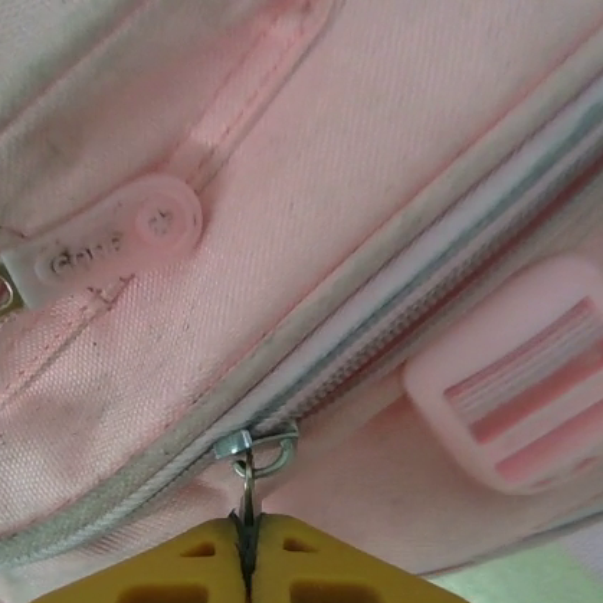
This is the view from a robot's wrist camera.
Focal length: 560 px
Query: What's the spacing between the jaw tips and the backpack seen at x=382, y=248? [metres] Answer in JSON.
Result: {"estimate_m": 0.054}
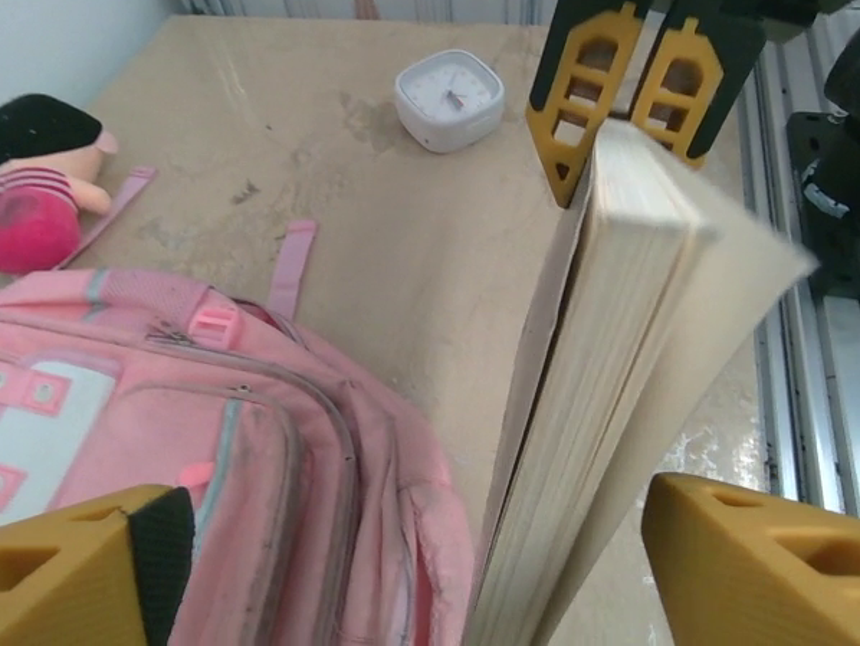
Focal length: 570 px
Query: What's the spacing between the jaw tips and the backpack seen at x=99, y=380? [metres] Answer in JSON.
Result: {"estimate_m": 0.320}
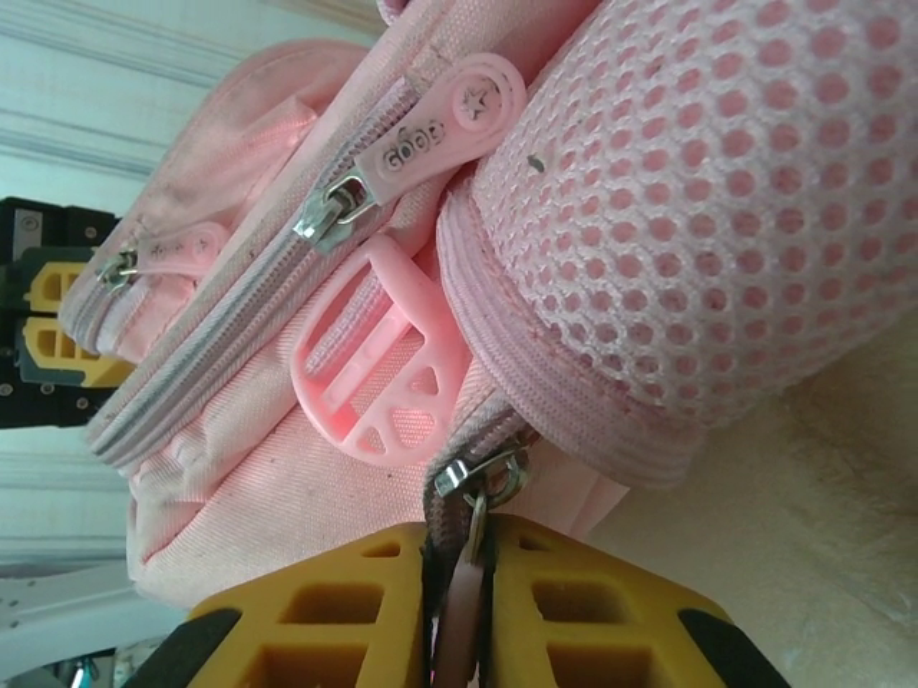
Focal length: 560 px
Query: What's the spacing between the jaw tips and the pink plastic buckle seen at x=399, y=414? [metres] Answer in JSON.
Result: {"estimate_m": 0.026}
